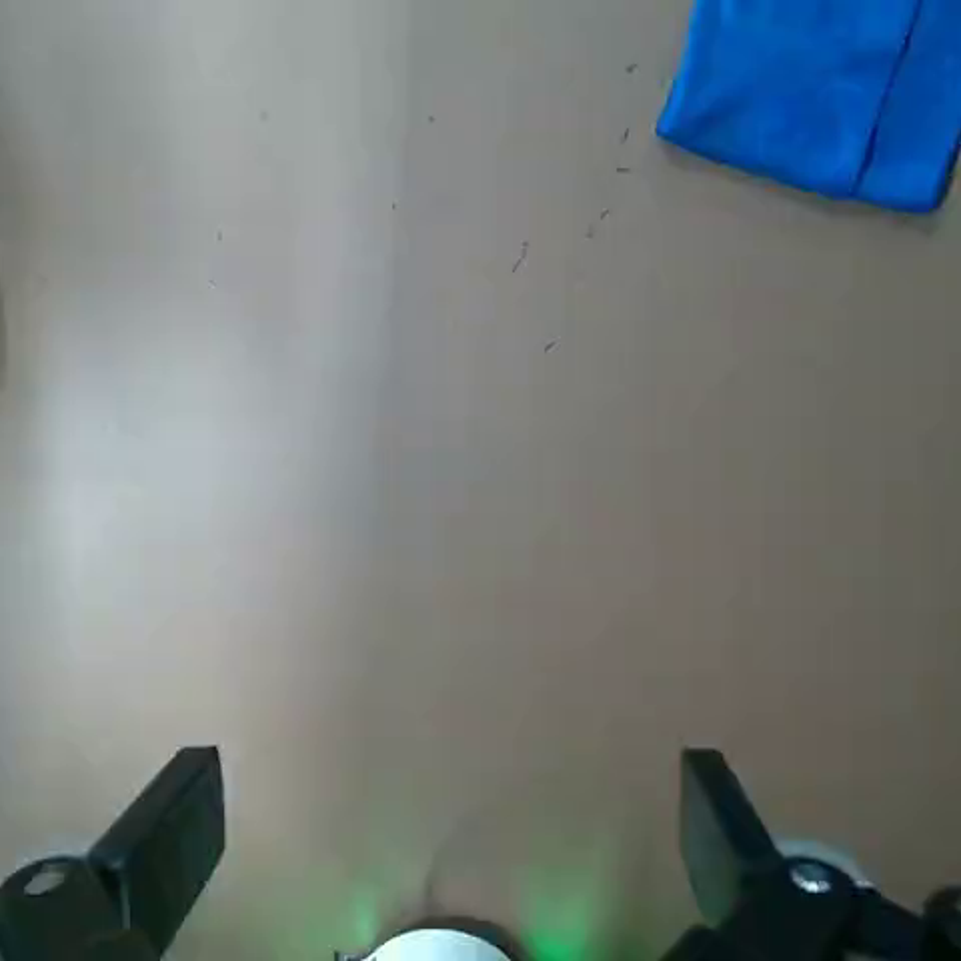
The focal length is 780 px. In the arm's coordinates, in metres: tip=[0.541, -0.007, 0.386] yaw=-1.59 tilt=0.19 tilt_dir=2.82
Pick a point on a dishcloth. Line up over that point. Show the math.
Dishcloth: pixel (837, 91)
Where the gripper would land: (519, 399)
Gap right in the picture ≈ 0.182 m
Gap up in the picture ≈ 0.184 m
Picture right, in the arm's axes = (cos(yaw), sin(yaw)) = (cos(-1.59), sin(-1.59)) = (-0.019, -1.000)
Picture up, in the arm's axes = (-sin(yaw), cos(yaw)) = (1.000, -0.019)
Move = gap right * picture right + gap up * picture up = 0.182 * (-0.019, -1.000) + 0.184 * (1.000, -0.019) = (0.181, -0.185) m
New position = tip + move = (0.541, -0.007) + (0.181, -0.185) = (0.722, -0.192) m
Length of the move = sqrt(0.181^2 + (-0.185)^2) = 0.259 m
Lined up to begin with (within 0.02 m)? 0.259 >= 0.02, so no
